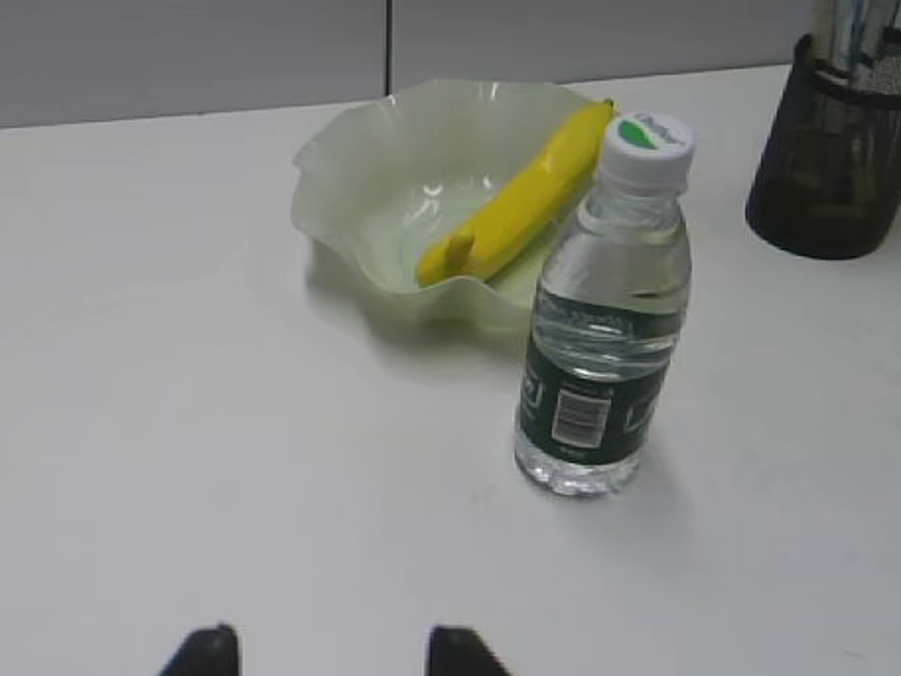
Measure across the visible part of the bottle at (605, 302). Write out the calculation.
Real span ≈ 5.6 cm
Edges: (539, 288), (684, 320)
Span in pixels = √((684 - 539)² + (320 - 288)²) = 148 px
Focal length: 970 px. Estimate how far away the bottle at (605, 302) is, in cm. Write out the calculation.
Depth = focal length · real span / span in pixels = 970 · 5.6 / 148 = 36.7 cm
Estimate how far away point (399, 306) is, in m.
0.513
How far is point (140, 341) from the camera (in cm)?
53.4
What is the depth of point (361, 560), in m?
0.427
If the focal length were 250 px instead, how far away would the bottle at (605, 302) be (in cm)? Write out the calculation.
Depth = focal length · real span / span in pixels = 250 · 5.6 / 148 = 9.5 cm
